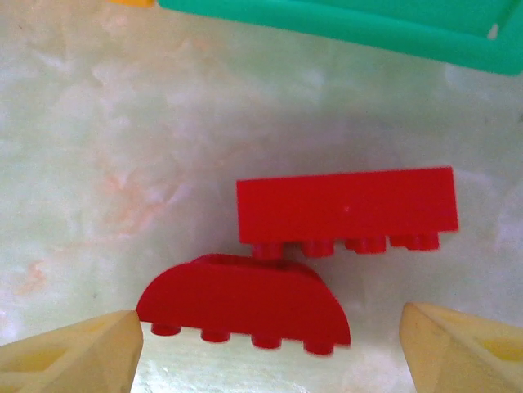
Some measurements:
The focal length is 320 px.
Farther from the gripper's fingertips: the red half-round plastic brick seen at x=241, y=299 or the red oblong plastic brick seen at x=347, y=205?
A: the red oblong plastic brick
B: the red half-round plastic brick
A: the red oblong plastic brick
To back the gripper away from the green plastic bin seen at x=368, y=24 along the image's horizontal axis, should it move left or right?
A: left
B: right
A: left
Relative to the photo, should the red oblong plastic brick seen at x=347, y=205 be pushed down or up so it arrives at the green plastic bin seen at x=368, y=24?
A: down
B: up
B: up
